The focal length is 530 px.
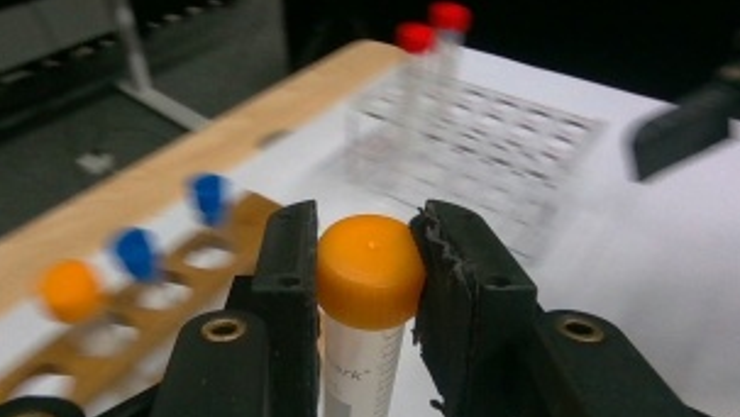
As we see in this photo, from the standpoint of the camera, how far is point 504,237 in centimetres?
37.4

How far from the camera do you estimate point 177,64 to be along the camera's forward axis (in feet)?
6.482

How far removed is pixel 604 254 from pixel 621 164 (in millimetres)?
116

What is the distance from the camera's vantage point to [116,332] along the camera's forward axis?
0.199 metres

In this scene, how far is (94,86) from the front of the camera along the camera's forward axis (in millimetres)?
1803

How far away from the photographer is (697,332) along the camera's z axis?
0.324 metres

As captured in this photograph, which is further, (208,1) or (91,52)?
(208,1)

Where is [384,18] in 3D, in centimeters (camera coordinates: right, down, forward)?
(3.6, -52.5, 149.3)

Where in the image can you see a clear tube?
[357, 393]

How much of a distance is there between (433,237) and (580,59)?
105.6cm

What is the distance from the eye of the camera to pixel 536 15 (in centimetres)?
108.3

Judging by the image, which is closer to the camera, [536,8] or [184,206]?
[184,206]

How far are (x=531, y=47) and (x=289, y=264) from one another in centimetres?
114.3

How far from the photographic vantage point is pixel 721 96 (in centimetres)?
21.2

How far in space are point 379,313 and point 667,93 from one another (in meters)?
0.998

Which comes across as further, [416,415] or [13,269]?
[13,269]

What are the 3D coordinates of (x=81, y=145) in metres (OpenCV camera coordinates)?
(-0.881, -0.195, 1.544)

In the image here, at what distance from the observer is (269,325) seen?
74 mm
